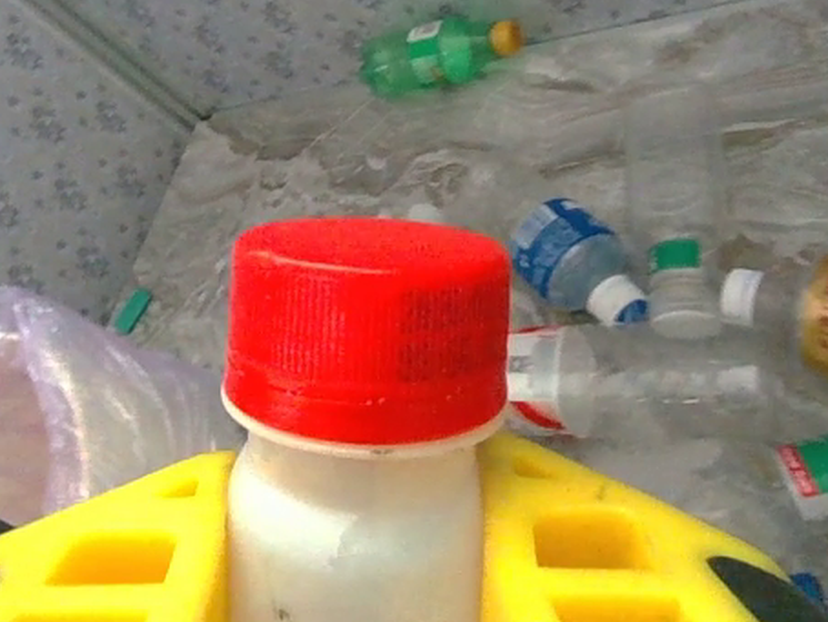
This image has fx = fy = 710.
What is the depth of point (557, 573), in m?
0.061
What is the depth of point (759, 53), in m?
0.508
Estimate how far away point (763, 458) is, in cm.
37.9
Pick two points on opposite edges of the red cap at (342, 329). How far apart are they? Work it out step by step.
Physical size ≈ 2.8 cm
Edge pixels: (231, 325), (506, 337)
Size in the image = √((506 − 231)² + (337 − 325)²) = 275 px
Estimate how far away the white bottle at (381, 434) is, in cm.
7.2
